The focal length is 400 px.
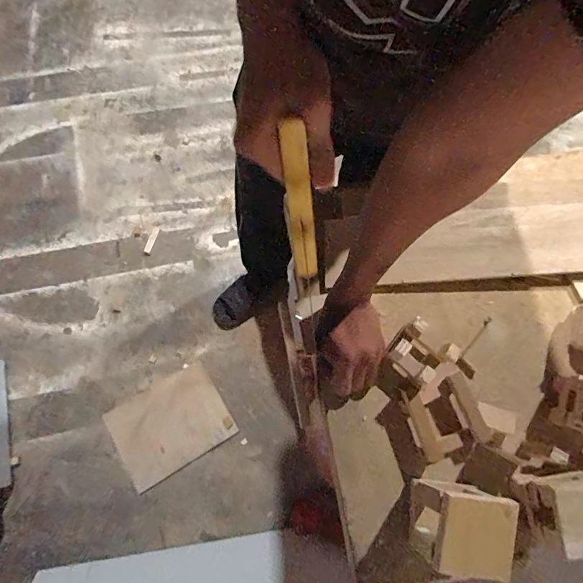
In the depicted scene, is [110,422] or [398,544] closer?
[398,544]

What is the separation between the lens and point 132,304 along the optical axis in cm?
131.6

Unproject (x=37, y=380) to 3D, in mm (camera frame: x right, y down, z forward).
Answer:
(-769, 269, 1216)

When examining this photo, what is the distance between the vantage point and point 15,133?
1435 mm

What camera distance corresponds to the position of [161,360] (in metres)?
1.28

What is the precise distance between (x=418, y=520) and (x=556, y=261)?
0.39 metres

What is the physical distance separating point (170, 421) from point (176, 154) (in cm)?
92.2

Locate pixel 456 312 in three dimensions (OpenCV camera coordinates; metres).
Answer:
(0.236, 0.030, 0.575)

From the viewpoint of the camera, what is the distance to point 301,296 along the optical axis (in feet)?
1.85

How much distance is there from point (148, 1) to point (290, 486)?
1.86 metres

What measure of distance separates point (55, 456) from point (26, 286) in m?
0.55

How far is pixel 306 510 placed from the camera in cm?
110.9

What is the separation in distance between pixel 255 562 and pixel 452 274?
92.8 centimetres

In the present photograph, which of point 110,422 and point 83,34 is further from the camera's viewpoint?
point 83,34

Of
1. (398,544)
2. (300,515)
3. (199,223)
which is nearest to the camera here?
(398,544)

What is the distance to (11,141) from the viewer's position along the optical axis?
143.3cm

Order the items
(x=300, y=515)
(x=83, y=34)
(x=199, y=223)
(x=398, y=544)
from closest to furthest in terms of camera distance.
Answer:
1. (x=398, y=544)
2. (x=300, y=515)
3. (x=199, y=223)
4. (x=83, y=34)

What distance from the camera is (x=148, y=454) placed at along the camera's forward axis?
1.18m

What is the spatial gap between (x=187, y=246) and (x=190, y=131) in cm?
45.7

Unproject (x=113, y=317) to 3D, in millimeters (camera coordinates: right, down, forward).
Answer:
(-574, 85, 1298)

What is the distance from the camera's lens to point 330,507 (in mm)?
1091

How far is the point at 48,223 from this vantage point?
136.8 cm

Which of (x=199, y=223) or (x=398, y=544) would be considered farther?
(x=199, y=223)
